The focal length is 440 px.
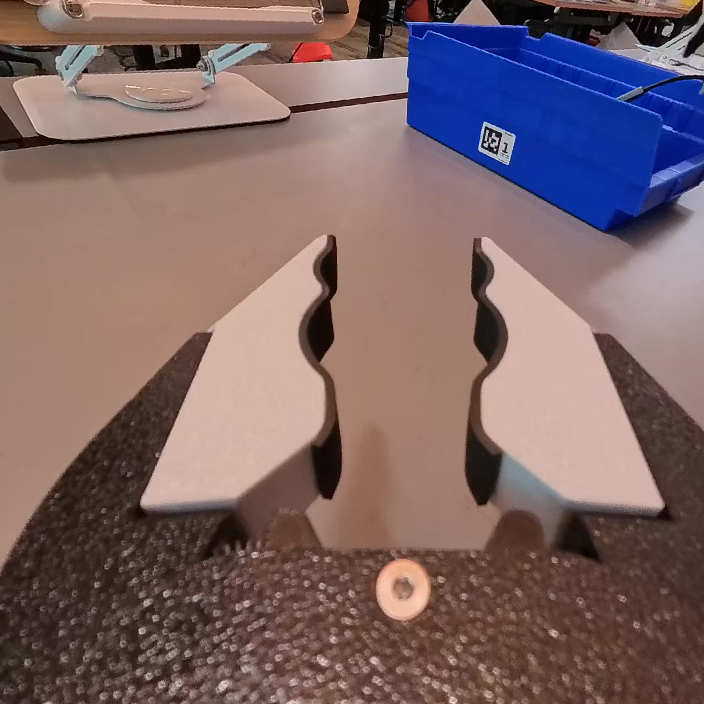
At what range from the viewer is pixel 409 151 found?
427 mm

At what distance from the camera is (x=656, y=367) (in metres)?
0.245

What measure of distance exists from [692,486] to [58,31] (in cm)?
39.5

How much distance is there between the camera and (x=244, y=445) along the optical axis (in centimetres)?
7.6

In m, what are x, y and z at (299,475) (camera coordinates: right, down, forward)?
(-0.007, 0.018, 0.073)

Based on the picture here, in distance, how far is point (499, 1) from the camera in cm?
271.7

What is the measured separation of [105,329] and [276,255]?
0.341 ft

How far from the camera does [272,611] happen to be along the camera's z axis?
0.179 ft

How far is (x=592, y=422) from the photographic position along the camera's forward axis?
0.073 meters

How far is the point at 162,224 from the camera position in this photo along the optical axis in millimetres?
304

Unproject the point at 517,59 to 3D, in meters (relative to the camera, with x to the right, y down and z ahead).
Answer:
(0.220, -0.392, 0.512)

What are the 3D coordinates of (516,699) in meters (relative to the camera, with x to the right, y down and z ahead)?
(0.016, 0.033, 0.046)

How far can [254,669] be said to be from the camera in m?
0.051

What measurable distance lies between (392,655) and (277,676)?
0.038ft

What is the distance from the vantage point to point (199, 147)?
387 mm
